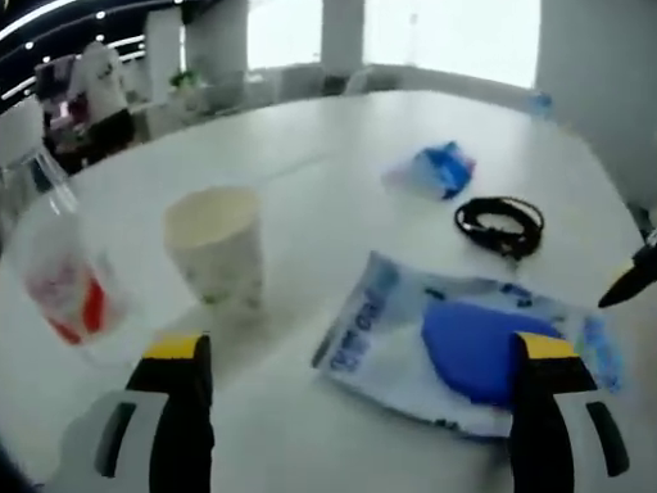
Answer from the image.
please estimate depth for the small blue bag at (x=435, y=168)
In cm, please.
33.6cm
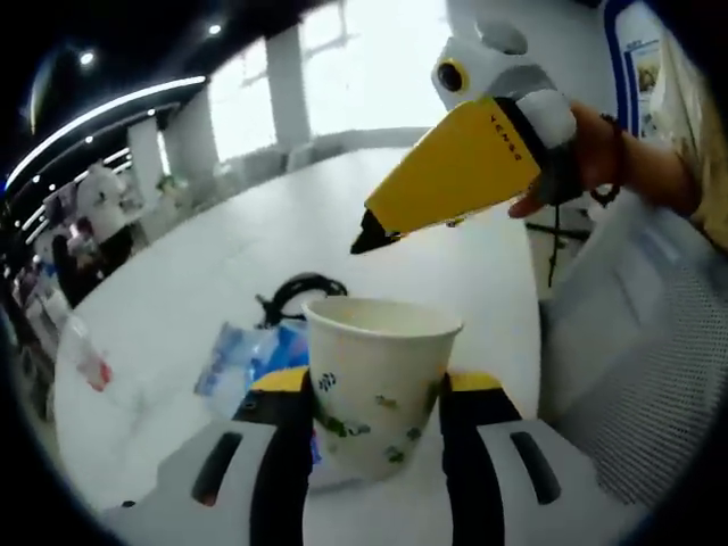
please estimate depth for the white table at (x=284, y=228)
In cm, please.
54.9cm
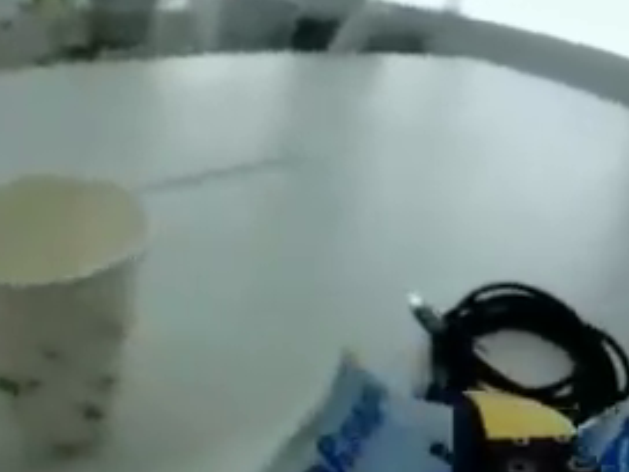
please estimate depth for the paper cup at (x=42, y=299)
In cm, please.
10.8cm
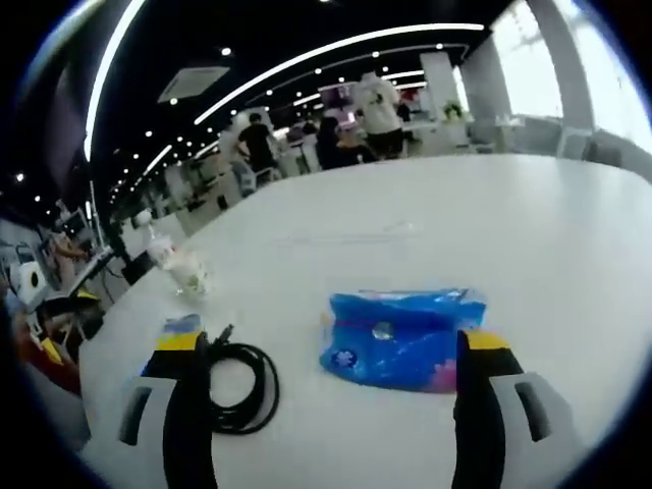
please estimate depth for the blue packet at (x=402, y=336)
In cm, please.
15.5cm
